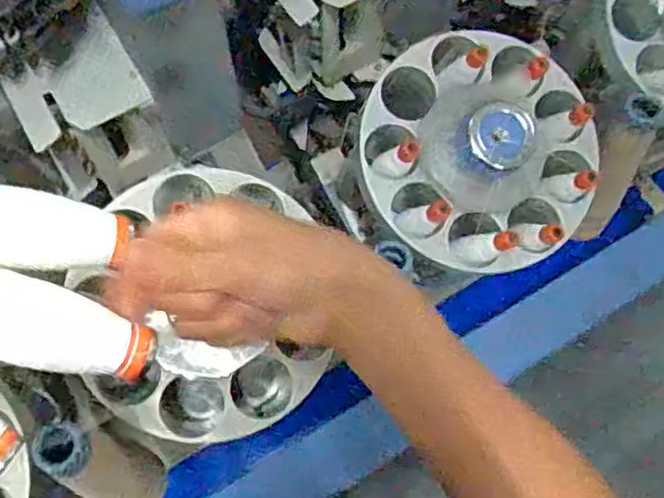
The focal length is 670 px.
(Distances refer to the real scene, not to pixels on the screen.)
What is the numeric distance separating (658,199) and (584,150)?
1.775 feet

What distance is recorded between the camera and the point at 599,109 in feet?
2.303

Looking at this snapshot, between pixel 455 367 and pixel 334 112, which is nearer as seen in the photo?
pixel 455 367

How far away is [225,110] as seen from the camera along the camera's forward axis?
80.3 cm

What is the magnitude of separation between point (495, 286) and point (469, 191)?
1.984 feet

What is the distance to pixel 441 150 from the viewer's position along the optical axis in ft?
2.154

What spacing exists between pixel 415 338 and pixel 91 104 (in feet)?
1.694

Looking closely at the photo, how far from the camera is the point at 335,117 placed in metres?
0.936

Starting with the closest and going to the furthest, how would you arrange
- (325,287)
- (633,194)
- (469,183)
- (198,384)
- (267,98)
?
1. (325,287)
2. (469,183)
3. (198,384)
4. (267,98)
5. (633,194)

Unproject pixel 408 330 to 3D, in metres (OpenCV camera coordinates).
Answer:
(0.039, 0.042, 0.342)

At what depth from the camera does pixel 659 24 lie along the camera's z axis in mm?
693

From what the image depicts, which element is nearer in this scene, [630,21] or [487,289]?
[630,21]

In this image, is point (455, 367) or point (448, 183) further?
point (448, 183)

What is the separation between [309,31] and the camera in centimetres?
82.6

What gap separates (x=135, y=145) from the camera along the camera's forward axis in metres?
0.814

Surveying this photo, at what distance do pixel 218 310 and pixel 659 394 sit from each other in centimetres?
143.7

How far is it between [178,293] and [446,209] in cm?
33.5

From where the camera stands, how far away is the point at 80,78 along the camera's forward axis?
717mm

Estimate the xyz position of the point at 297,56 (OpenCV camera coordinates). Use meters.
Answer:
(-0.043, -0.243, 0.846)

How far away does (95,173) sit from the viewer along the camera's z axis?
0.828 metres

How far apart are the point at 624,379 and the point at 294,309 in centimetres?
149.8

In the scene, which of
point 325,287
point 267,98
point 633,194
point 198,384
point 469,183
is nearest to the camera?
point 325,287

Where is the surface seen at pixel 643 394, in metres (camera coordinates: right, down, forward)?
(0.706, 0.331, 1.537)
